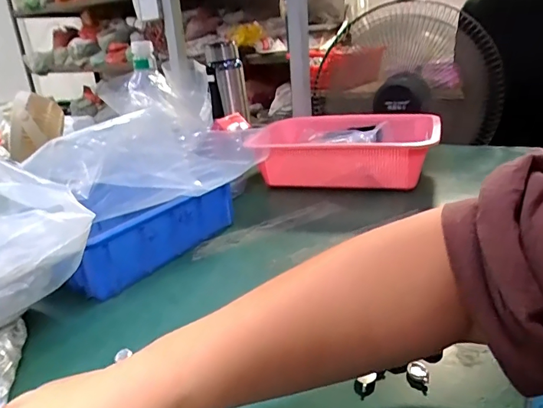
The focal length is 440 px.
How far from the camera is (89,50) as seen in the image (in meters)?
2.416

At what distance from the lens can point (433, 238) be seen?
0.265 metres

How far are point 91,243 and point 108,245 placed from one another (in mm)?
19

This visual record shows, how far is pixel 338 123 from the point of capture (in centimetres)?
82.8

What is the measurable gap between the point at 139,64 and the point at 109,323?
0.547 meters

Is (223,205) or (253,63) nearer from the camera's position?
(223,205)

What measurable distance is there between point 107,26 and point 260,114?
1.006m

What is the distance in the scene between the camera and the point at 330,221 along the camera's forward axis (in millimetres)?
587

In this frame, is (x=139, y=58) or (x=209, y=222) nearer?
(x=209, y=222)

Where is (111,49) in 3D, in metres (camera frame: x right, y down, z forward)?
(-0.856, -0.825, 2.345)

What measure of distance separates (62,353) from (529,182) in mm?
374

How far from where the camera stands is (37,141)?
0.752 metres

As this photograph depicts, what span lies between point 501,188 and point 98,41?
2.510 metres

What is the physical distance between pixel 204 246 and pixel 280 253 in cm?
10.1

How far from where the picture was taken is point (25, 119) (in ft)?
2.446

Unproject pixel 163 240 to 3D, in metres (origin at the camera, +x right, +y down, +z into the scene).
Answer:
(-0.126, 0.042, 0.512)

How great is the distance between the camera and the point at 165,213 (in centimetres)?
49.9

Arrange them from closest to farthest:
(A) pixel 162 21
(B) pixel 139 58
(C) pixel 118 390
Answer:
1. (C) pixel 118 390
2. (B) pixel 139 58
3. (A) pixel 162 21

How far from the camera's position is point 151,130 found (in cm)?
68.0

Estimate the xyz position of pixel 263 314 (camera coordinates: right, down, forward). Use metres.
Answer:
(-0.005, 0.063, 0.248)

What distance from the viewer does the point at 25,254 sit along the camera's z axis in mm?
326

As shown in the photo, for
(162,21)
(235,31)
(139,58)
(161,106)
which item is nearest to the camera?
(161,106)

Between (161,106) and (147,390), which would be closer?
(147,390)
